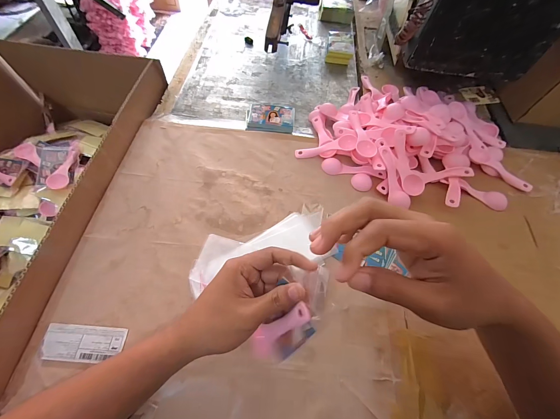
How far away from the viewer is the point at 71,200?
354 mm

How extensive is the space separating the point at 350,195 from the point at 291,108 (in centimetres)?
24.0

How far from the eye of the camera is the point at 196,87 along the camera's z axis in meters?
0.571

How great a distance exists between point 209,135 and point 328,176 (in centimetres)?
24.0

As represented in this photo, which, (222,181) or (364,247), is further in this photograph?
(222,181)

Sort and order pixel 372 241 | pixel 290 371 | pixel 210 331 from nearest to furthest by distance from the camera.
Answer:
pixel 372 241
pixel 210 331
pixel 290 371

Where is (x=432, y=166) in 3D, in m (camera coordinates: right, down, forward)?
(0.275, -0.078, 0.470)

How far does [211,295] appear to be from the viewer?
0.256 m

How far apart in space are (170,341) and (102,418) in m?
0.093

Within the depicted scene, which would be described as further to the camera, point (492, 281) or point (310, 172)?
point (310, 172)

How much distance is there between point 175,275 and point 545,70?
76.9cm

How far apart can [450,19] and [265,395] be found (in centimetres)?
58.2

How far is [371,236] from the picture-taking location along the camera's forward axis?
18.0cm

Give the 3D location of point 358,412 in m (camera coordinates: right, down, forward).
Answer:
(0.089, 0.229, 0.299)

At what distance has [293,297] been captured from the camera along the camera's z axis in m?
0.246

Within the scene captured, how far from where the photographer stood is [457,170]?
450 millimetres

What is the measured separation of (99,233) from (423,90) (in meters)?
0.672

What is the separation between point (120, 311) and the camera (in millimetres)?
336

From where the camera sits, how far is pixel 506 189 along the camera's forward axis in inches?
18.18

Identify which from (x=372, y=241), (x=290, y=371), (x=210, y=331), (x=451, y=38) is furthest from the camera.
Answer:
(x=451, y=38)

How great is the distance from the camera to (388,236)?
179 mm

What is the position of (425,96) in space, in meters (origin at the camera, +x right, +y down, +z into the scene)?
(0.299, -0.233, 0.532)

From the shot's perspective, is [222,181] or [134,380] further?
[222,181]
